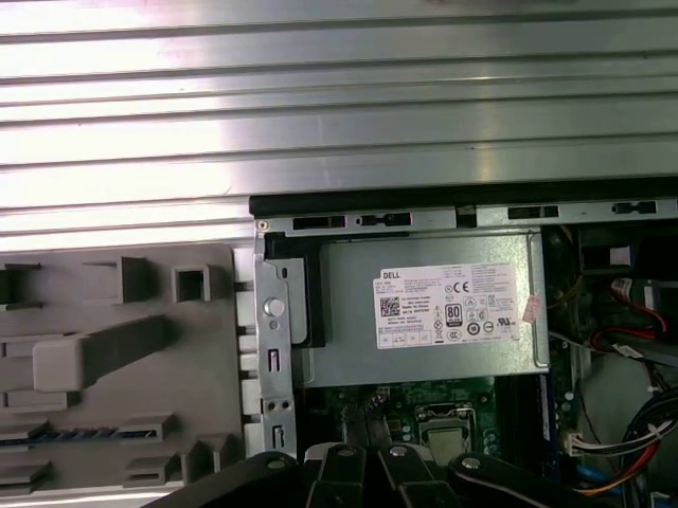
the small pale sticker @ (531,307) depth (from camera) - 22.6 cm.
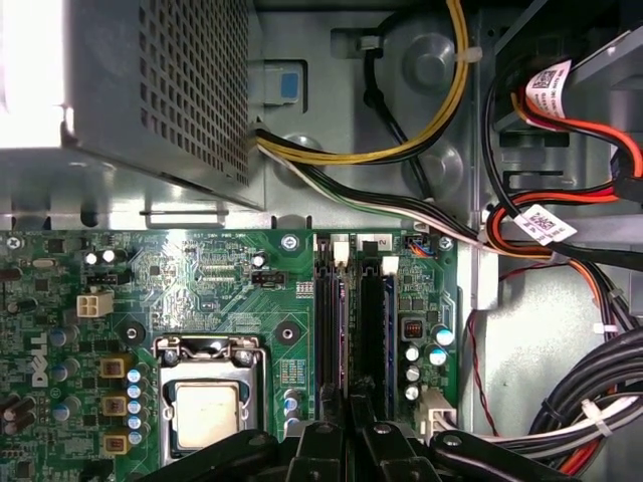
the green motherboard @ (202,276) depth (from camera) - 18.9 cm.
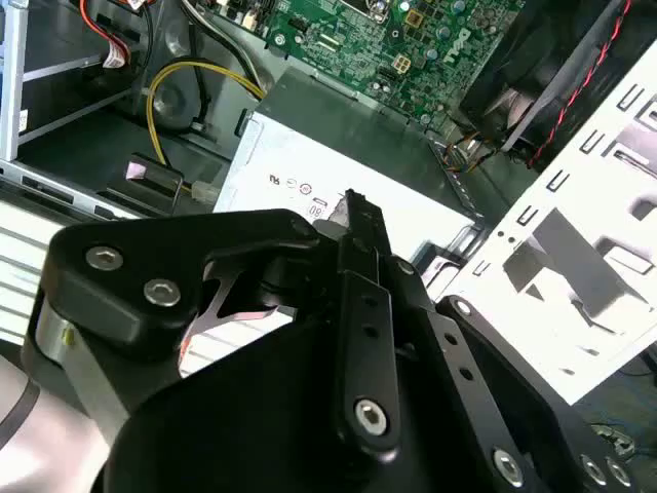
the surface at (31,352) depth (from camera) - 8.0 cm.
